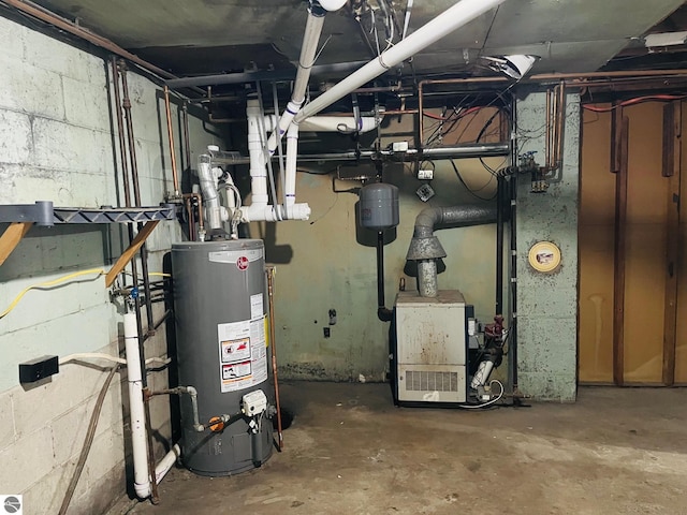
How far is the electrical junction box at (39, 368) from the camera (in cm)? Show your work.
Edge pixels: (18, 375), (59, 363)
Physical size: about 16.2 cm
Size in the image = sqrt((59 - 18)^2 + (375 - 363)^2) = 43 px
Focal length: about 460 px
Distance = focal length * physical size / size in the image = 460 * 16.2 / 43 = 173.3 cm
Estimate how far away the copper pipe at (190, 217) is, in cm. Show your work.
Edge pixels: (189, 193), (194, 240)
Physical size: about 29.0 cm
Size in the image = sqrt((194 - 189)^2 + (240 - 193)^2) = 47 px
Distance = focal length * physical size / size in the image = 460 * 29.0 / 47 = 283.8 cm
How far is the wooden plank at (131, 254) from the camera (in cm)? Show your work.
Edge pixels: (155, 220), (105, 285)
Physical size: about 39.1 cm
Size in the image = sqrt((155 - 105)^2 + (285 - 220)^2) = 82 px
Distance = focal length * physical size / size in the image = 460 * 39.1 / 82 = 219.3 cm
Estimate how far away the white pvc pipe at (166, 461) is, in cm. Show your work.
Edge pixels: (179, 447), (155, 478)
Physical size: about 22.1 cm
Size in the image = sqrt((179 - 155)^2 + (478 - 447)^2) = 39 px
Distance = focal length * physical size / size in the image = 460 * 22.1 / 39 = 260.7 cm
